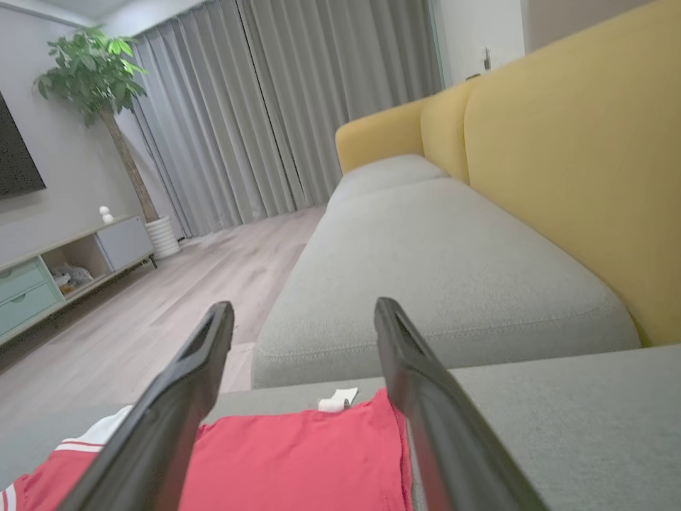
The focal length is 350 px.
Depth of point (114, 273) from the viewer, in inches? About 96.0 in.
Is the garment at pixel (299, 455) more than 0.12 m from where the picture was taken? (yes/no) Yes.
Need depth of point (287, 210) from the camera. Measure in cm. About 380.8 cm.
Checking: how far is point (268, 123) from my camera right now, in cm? About 353.8 cm.
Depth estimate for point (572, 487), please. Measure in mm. About 221 mm.
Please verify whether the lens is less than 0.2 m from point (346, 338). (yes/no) No.
